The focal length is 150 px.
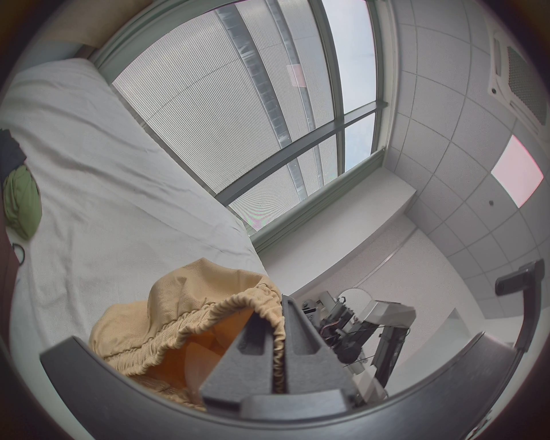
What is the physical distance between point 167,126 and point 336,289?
3091 millimetres

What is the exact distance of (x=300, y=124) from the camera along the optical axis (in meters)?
1.373

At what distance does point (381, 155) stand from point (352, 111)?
1132 millimetres

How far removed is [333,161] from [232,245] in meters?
1.749

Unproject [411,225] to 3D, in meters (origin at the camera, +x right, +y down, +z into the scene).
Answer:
(2.802, 0.095, 2.370)

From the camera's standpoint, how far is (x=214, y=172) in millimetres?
1307

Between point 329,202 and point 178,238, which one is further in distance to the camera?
point 329,202

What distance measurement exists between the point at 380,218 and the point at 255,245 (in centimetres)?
189.7

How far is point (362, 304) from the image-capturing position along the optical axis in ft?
6.993

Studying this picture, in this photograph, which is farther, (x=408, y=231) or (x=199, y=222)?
(x=408, y=231)

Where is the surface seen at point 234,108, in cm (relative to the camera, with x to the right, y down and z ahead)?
(-32.2, -88.7, 98.6)

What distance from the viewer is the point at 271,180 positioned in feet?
5.253

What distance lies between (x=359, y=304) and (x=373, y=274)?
588mm

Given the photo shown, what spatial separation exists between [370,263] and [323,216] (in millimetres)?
1303

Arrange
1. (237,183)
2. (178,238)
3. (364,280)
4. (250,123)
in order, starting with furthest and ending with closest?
(364,280) > (237,183) > (250,123) > (178,238)

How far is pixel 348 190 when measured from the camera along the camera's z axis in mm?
2315

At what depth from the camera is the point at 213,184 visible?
1.388 meters

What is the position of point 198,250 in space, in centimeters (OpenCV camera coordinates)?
(-32.6, 13.0, 58.9)

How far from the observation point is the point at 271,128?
126.4 cm

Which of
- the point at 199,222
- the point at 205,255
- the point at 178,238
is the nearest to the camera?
the point at 178,238

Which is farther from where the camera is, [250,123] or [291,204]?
[291,204]

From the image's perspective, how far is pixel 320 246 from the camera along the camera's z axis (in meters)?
2.082

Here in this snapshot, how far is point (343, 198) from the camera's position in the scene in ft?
7.584
